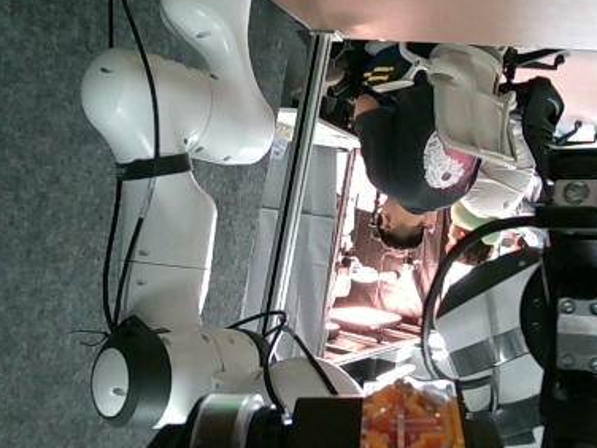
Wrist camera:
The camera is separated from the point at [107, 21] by 99 cm.
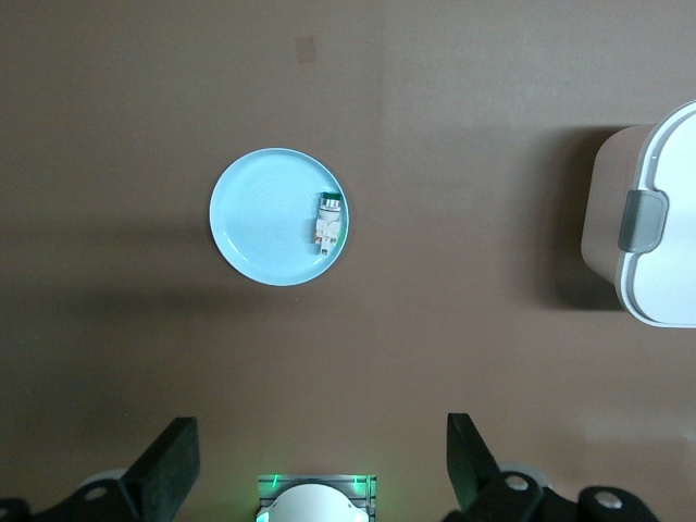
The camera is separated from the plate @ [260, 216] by 57 cm.
